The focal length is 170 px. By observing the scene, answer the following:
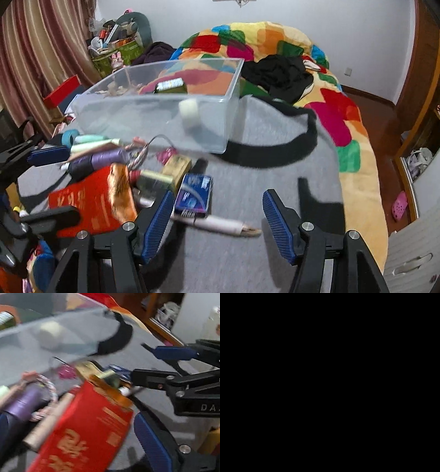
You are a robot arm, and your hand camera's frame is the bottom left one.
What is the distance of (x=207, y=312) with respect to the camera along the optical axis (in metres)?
1.050

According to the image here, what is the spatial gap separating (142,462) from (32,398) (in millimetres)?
123

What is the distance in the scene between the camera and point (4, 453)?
123 mm

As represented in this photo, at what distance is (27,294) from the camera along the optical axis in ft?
0.830

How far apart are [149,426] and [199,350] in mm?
145

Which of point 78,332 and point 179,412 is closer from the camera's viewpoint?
point 179,412

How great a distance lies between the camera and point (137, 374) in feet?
0.571

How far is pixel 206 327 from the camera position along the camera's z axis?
2.352 ft

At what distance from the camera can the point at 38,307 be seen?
0.943 ft

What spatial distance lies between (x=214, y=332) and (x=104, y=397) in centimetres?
78.6

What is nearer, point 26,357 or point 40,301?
point 26,357

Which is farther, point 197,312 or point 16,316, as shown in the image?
point 197,312

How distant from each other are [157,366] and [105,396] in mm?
145

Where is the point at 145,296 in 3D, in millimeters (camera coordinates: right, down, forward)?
(539, -1143, 2086)

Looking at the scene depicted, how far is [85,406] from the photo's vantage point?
0.135 m

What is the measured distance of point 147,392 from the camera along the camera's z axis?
218 mm

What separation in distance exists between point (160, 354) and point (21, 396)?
0.182 metres

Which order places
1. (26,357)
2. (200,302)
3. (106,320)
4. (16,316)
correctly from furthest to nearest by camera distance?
(200,302)
(106,320)
(16,316)
(26,357)

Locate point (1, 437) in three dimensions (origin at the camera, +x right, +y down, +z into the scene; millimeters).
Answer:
(-64, 36, 85)

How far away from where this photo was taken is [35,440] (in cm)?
12.9

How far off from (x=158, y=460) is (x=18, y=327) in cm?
16.3

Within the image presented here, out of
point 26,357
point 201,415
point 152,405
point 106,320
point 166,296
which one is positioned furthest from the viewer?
point 166,296

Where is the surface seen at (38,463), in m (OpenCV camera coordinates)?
(-0.048, 0.060, 0.103)
